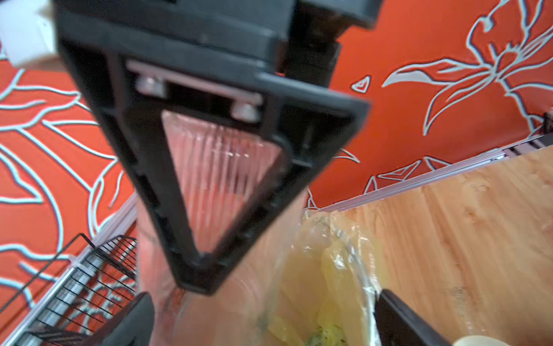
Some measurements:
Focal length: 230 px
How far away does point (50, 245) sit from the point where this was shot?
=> 322 mm
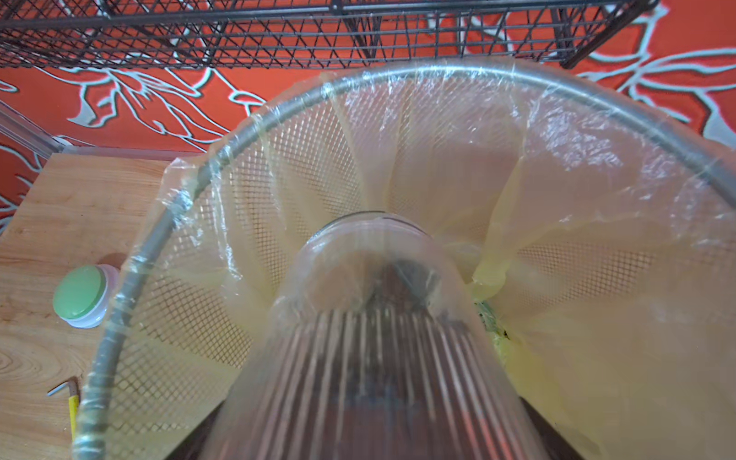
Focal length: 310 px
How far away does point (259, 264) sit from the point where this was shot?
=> 188 mm
